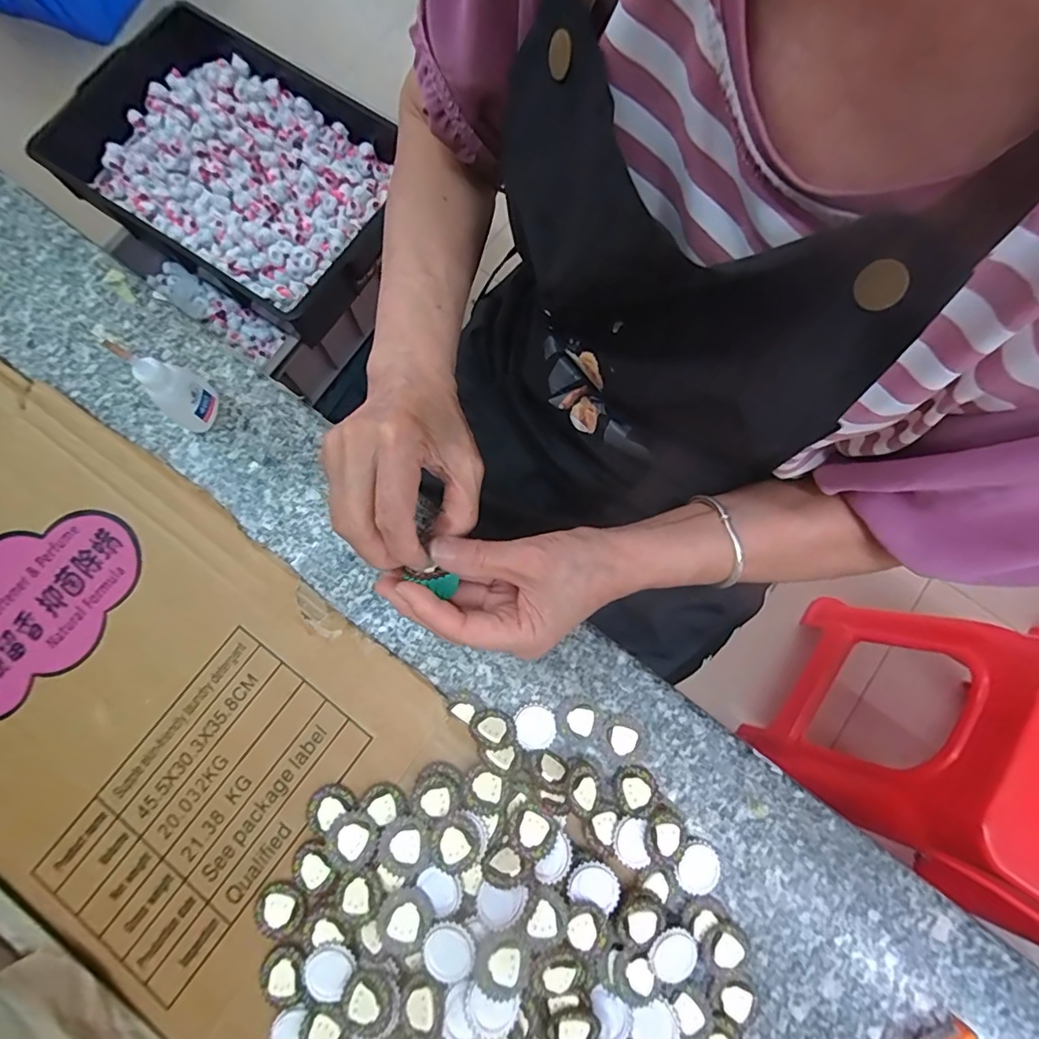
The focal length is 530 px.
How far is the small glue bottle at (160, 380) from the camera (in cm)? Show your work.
Edge pixels: (105, 339), (210, 429)
Actual size: about 8.8 cm
Apparent size = sqrt((210 - 105)^2 + (429 - 339)^2) = 138 px
Depth = focal length * actual size / apparent size = 530 * 8.8 / 138 = 33.8 cm
